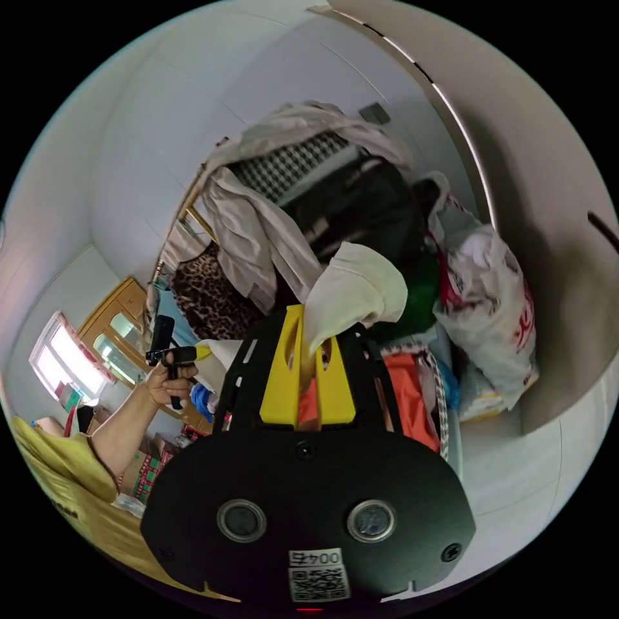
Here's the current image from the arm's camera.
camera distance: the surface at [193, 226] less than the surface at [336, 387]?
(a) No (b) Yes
(a) No
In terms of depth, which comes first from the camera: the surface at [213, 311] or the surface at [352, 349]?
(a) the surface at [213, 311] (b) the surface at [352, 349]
(b) the surface at [352, 349]
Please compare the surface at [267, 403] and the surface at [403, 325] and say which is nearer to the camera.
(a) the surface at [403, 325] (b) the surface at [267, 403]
(b) the surface at [267, 403]
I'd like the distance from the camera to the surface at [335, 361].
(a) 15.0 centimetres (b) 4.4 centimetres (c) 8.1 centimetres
(c) 8.1 centimetres
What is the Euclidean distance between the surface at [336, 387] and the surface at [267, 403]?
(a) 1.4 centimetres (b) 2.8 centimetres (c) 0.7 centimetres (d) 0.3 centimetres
(b) 2.8 centimetres
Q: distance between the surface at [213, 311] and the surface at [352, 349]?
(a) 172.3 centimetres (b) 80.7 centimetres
(b) 80.7 centimetres
